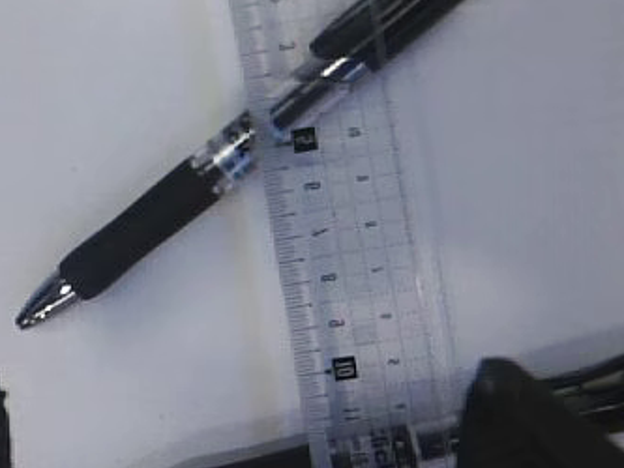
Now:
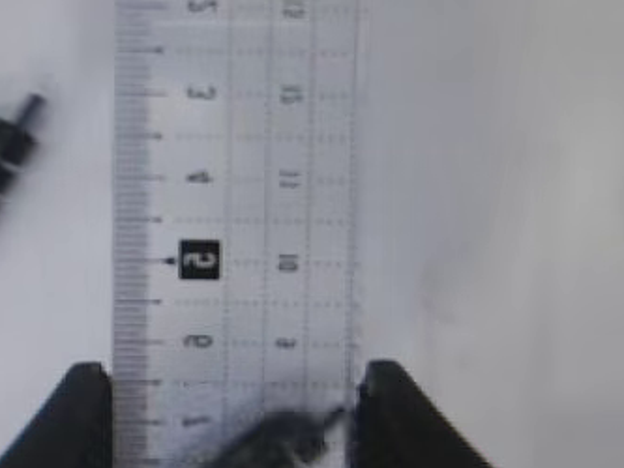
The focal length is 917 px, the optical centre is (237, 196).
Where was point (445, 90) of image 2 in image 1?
out of view
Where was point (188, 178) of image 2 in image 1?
out of view
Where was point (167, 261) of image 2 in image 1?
out of view
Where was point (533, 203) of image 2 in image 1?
out of view
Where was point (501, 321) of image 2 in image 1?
out of view
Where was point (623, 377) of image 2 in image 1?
out of view
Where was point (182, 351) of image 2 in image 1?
out of view
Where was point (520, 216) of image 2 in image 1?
out of view
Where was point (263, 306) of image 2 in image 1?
out of view
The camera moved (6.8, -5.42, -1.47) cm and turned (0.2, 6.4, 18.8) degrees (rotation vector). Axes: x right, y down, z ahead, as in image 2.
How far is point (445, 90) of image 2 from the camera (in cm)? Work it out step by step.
In image 1: out of view, so can't triangulate
Depth by eye ≈ 23.1 cm
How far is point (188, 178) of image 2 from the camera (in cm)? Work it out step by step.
In image 1: out of view, so can't triangulate
Depth by eye ≈ 11.6 cm
